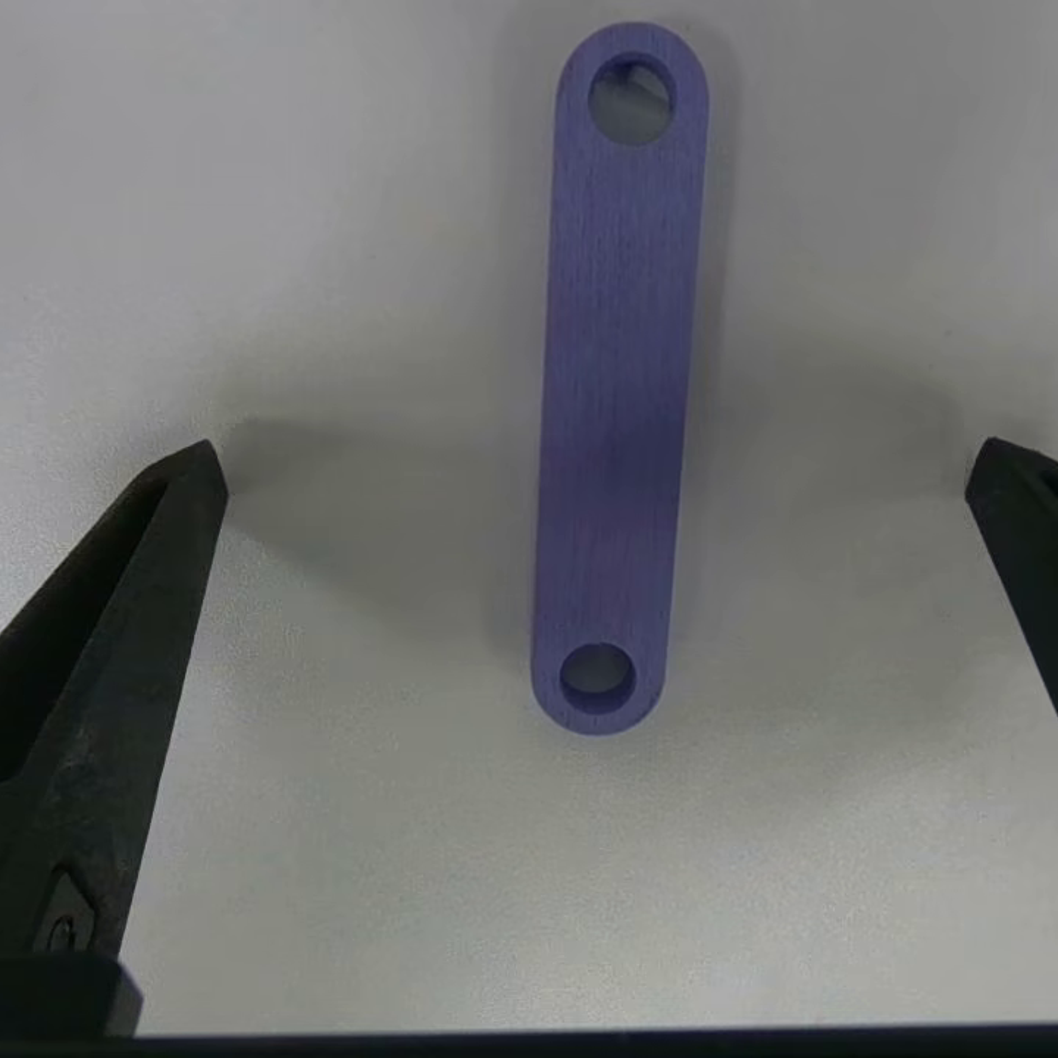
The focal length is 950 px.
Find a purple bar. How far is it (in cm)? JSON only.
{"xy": [620, 373], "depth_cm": 11.7}
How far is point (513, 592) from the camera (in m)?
0.132
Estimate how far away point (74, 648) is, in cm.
8.8
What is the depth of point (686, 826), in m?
0.140
